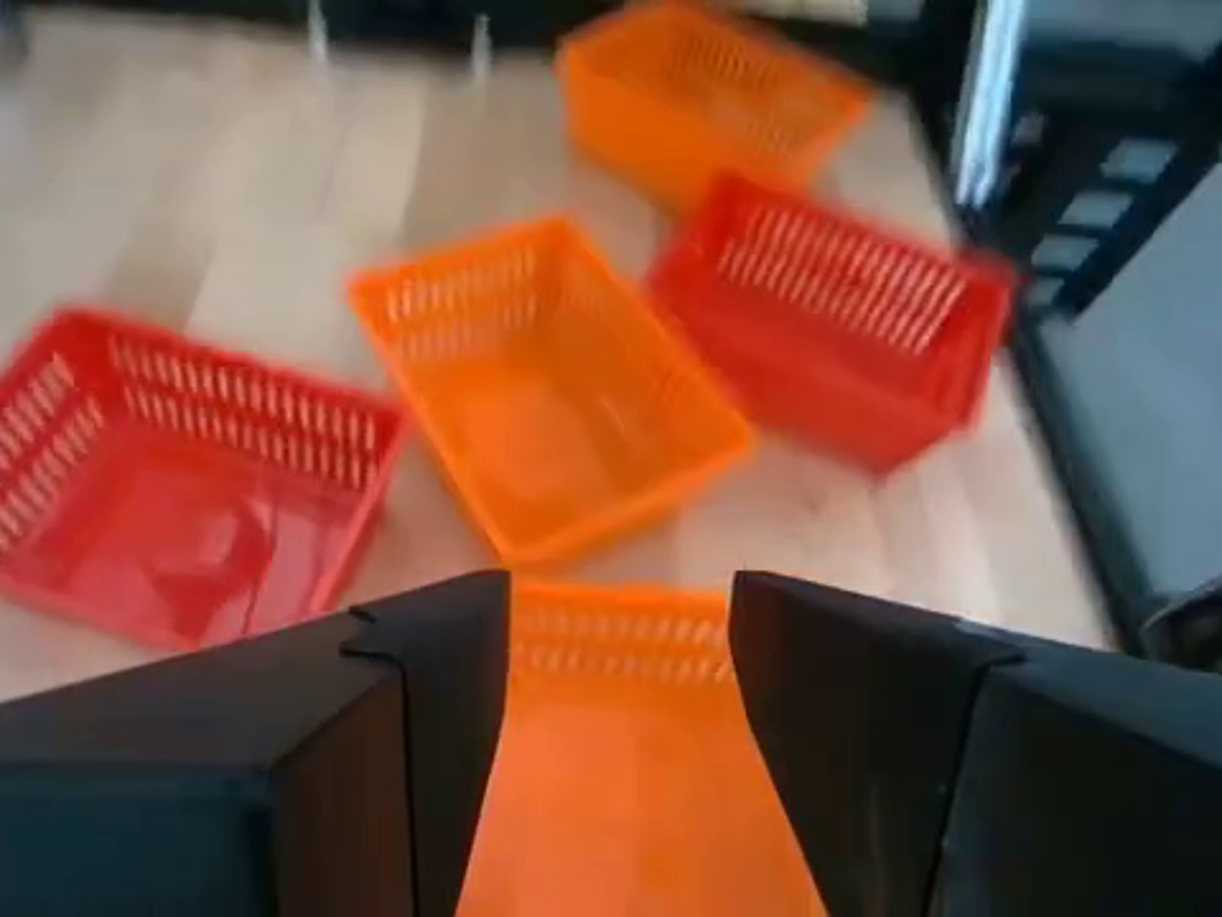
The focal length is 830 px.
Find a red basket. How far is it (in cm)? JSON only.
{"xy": [836, 304], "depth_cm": 44.3}
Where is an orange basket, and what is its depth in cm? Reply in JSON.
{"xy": [617, 762], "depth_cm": 31.0}
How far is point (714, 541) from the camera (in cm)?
37.3
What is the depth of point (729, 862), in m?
0.294
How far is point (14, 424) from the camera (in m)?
0.321
